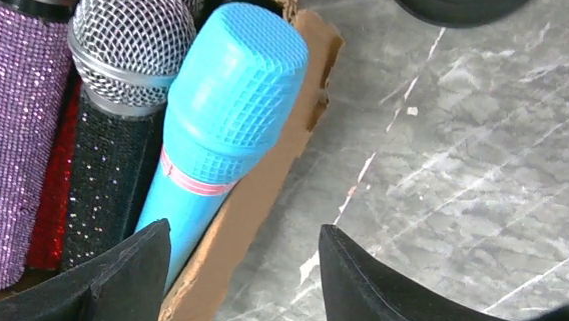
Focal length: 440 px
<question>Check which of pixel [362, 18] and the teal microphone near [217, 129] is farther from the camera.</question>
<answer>Pixel [362, 18].</answer>
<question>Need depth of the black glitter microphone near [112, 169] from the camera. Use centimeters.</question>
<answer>20.3 cm.</answer>
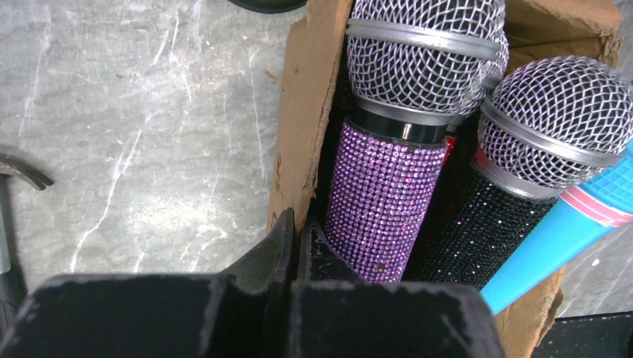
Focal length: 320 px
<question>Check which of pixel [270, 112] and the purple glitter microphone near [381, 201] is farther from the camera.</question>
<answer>Pixel [270, 112].</answer>
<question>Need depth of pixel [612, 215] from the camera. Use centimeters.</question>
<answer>13.9 cm.</answer>
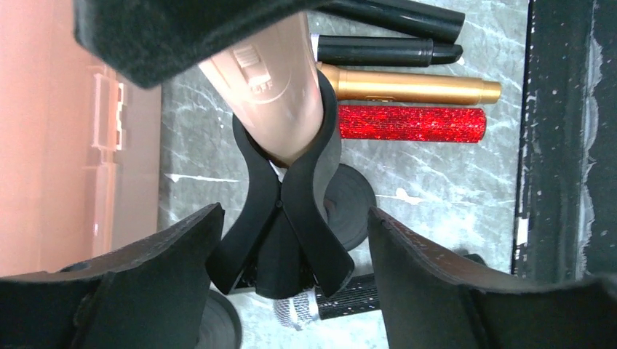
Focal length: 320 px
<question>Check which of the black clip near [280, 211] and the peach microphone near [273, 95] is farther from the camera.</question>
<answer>The black clip.</answer>
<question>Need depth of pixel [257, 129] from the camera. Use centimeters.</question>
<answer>10.9 cm.</answer>
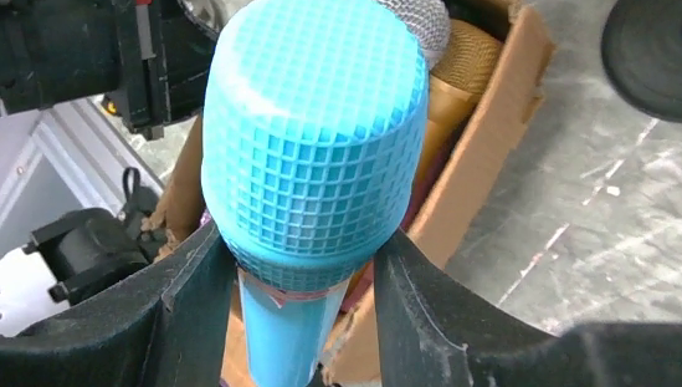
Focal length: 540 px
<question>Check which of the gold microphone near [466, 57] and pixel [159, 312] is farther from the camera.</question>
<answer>The gold microphone near [466, 57].</answer>
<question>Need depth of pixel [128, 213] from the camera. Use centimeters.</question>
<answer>55.9 cm.</answer>
